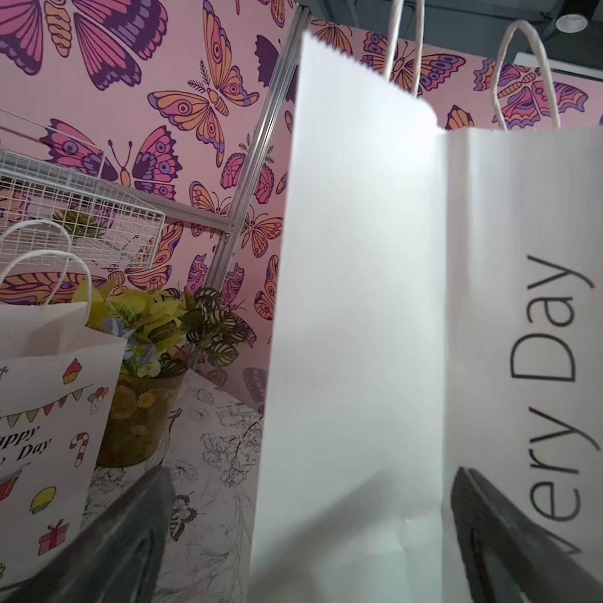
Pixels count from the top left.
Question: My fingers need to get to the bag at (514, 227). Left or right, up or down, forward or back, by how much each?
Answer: Right 68 millimetres, up 55 millimetres and forward 51 millimetres.

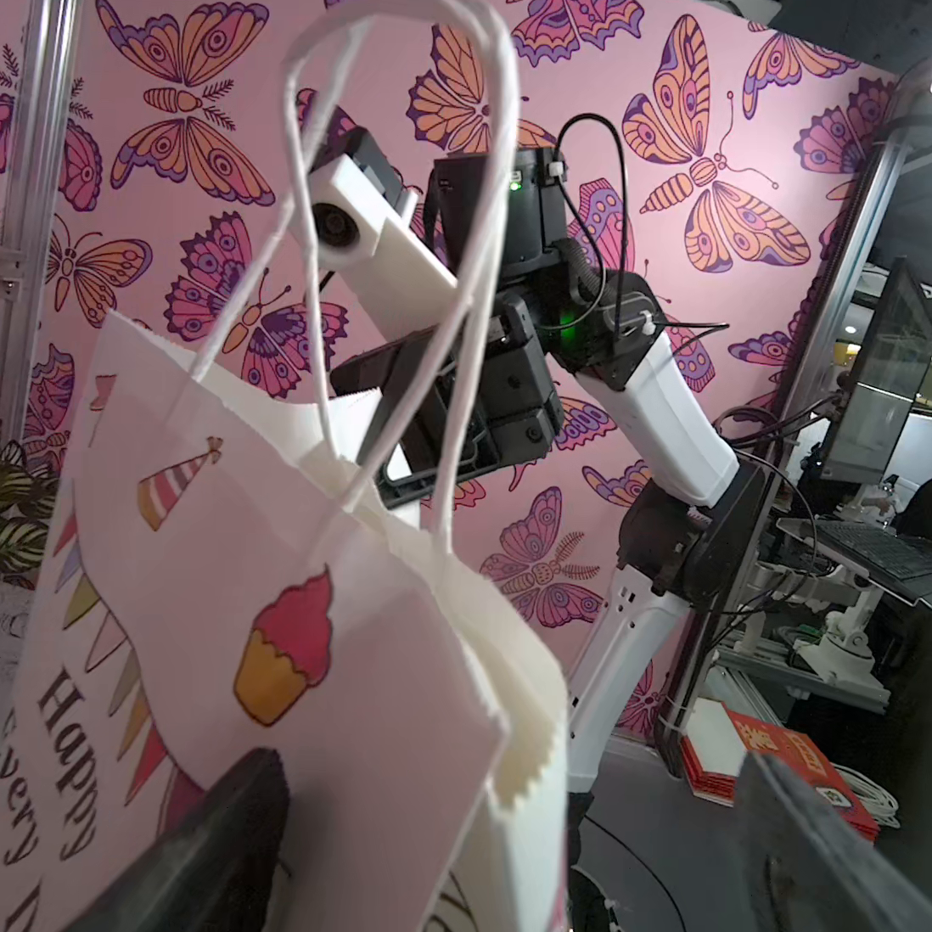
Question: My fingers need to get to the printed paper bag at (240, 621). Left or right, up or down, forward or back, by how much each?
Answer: Left 51 millimetres, up 15 millimetres and forward 20 millimetres.

